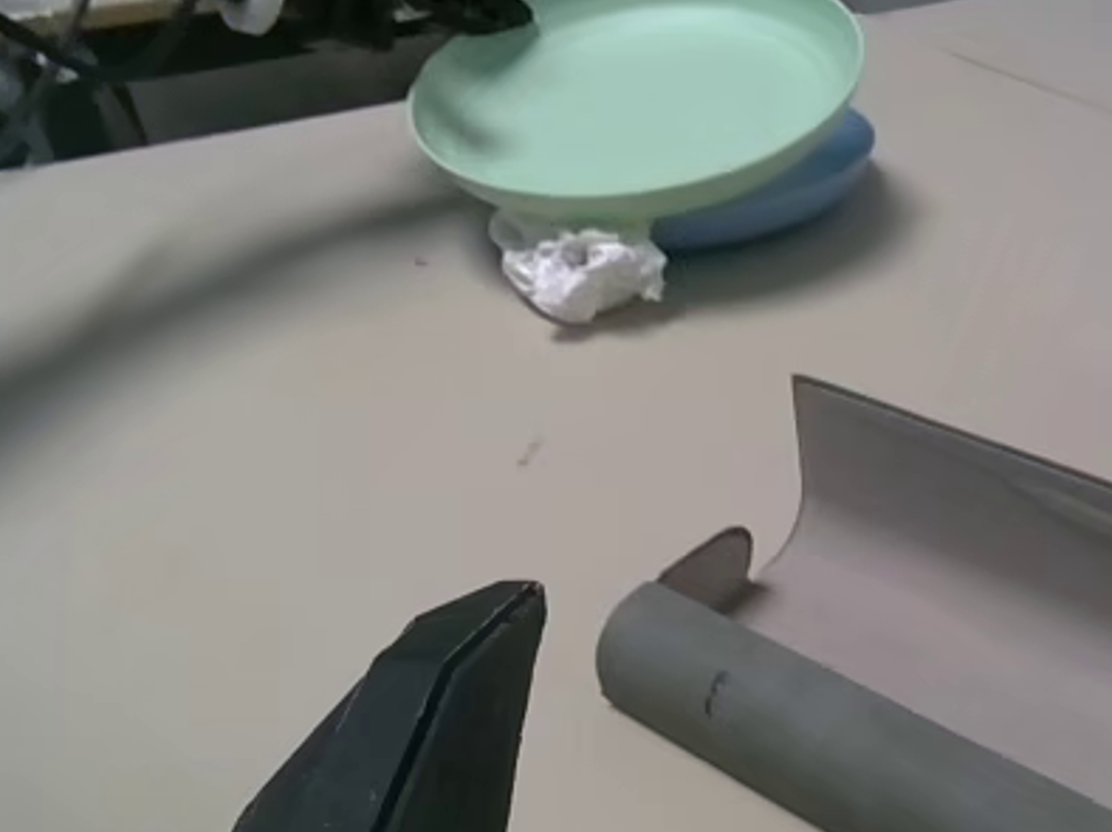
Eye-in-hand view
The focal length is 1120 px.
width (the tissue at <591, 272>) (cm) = 4
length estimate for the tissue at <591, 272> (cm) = 6
